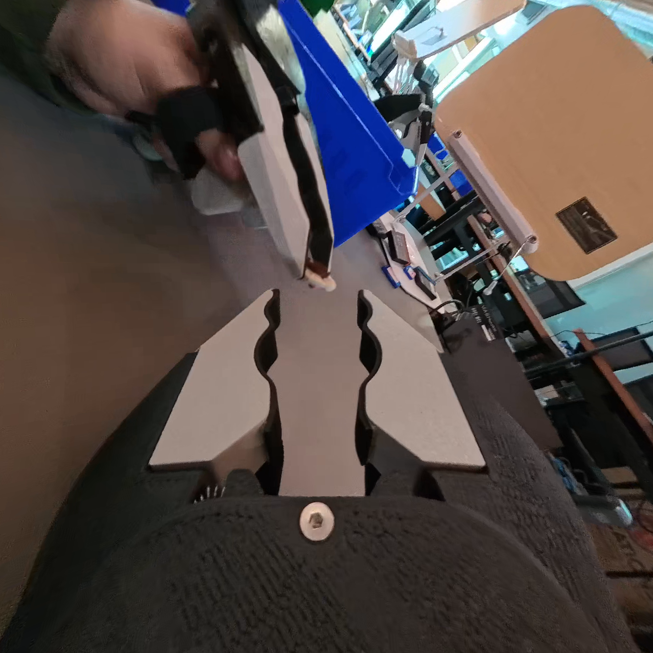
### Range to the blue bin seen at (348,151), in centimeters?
Looks like 26.9 cm.

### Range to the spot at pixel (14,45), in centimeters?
Looks like 13.1 cm.

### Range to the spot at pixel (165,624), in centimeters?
Looks like 4.0 cm.

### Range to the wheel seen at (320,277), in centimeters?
Looks like 15.3 cm.

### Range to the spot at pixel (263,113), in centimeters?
Looks like 12.3 cm.

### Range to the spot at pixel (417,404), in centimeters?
Looks like 7.8 cm.

